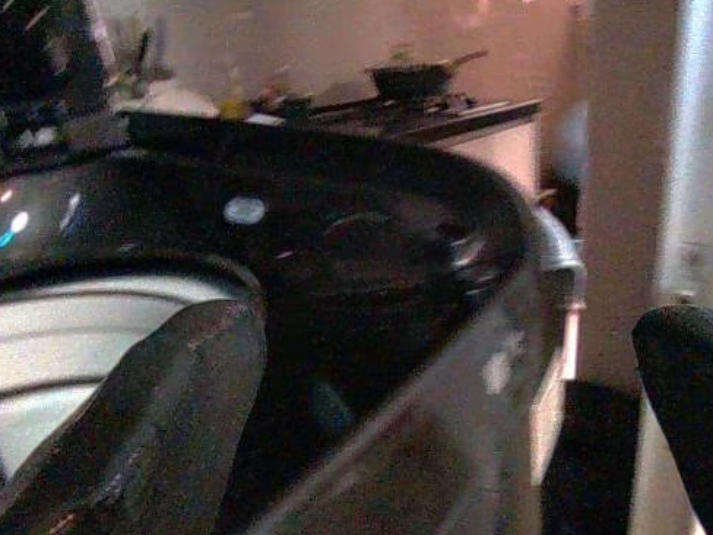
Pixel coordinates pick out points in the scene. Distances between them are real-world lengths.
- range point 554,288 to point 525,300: 4.5 cm
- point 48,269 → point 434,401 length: 43.8 cm
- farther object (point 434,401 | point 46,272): point 46,272
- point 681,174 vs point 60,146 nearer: point 681,174
